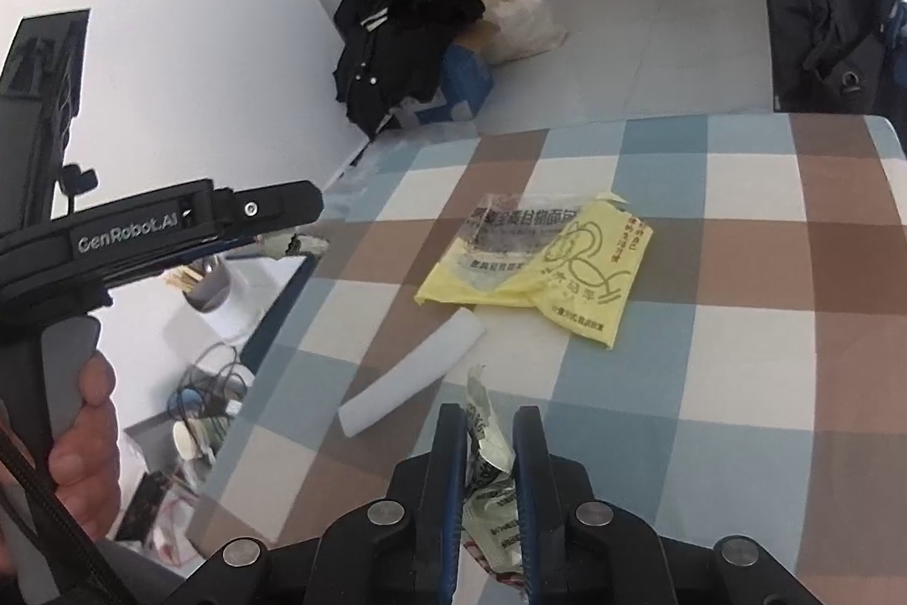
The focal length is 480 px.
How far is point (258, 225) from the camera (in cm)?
16.9
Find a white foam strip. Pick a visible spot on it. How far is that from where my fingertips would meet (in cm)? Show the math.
Where the fingertips would meet: at (494, 428), depth ≈ 12.9 cm
White foam strip: at (412, 377), depth ≈ 26.0 cm
Forward = object depth - fingertip depth = 26.0 - 12.9 = 13.1 cm
Right of the fingertips ≈ -4.4 cm
Down from the fingertips ≈ 0.8 cm
Straight-line distance = √(forward² + right² + down²) = √(13.1² + (-4.4)² + 0.8²) = 13.8 cm
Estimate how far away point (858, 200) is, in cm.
21.9
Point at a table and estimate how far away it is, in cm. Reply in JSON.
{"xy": [824, 339], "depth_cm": 18.7}
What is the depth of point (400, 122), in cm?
145.9
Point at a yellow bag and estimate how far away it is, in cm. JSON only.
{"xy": [571, 277], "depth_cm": 24.6}
